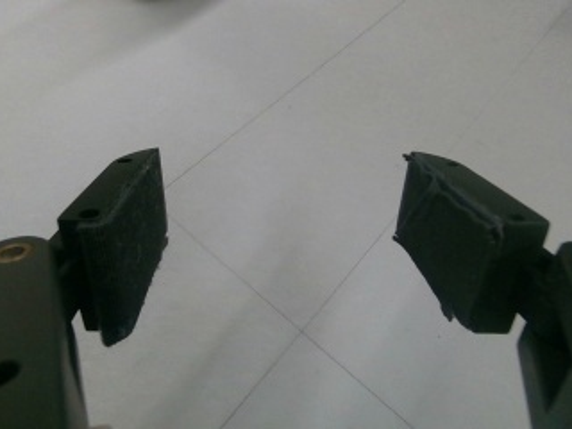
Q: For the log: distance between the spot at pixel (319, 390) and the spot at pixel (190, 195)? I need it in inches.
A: 4.0 inches
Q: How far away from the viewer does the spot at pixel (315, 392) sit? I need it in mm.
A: 142 millimetres
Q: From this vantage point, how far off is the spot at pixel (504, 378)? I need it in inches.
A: 6.0 inches
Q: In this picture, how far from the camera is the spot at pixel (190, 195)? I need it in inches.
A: 7.2 inches
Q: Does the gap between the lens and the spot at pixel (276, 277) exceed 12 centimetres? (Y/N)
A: Y
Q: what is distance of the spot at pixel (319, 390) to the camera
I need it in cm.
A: 14.3 centimetres
